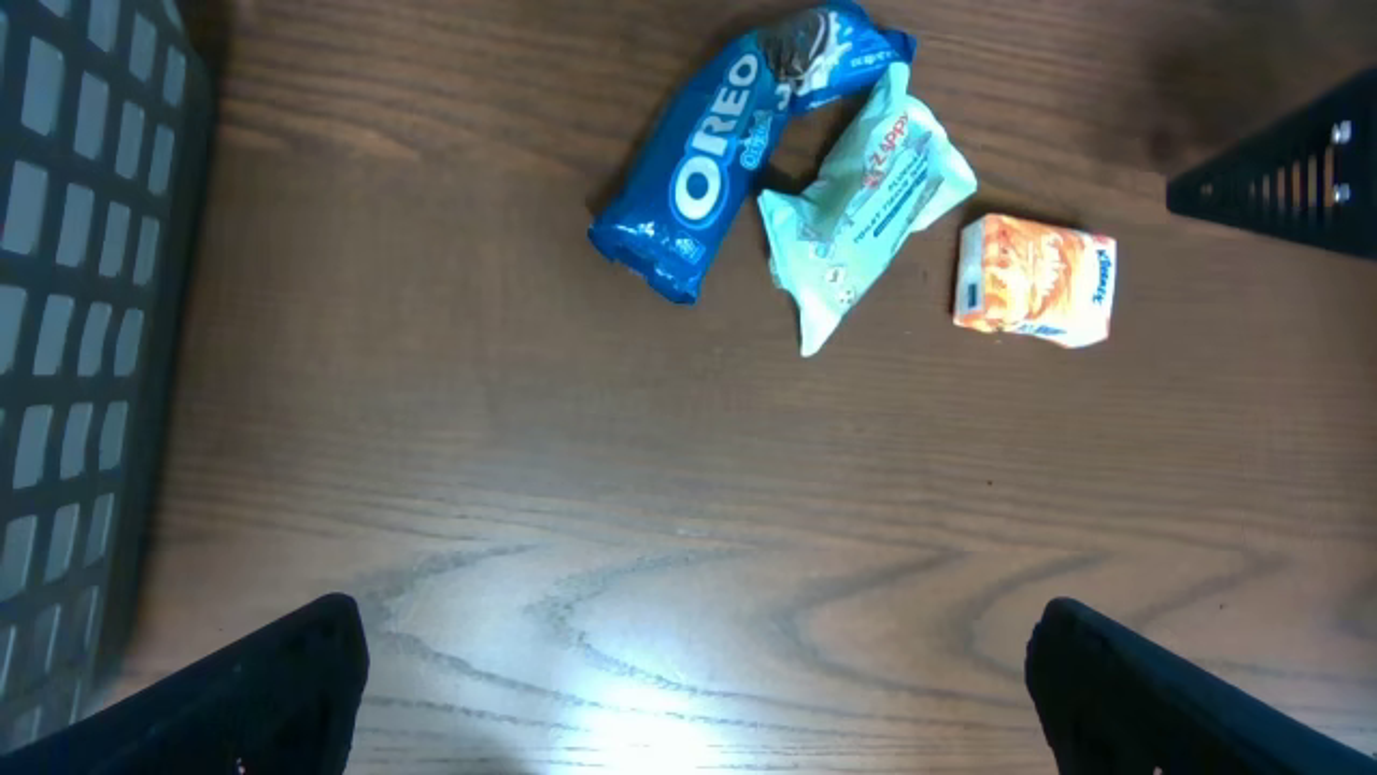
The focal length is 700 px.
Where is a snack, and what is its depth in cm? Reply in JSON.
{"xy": [1035, 272], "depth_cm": 34.5}
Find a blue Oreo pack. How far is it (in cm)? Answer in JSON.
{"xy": [810, 61], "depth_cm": 31.8}
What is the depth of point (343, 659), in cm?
9.5
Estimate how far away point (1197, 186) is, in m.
0.293
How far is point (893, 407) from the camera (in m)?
0.367
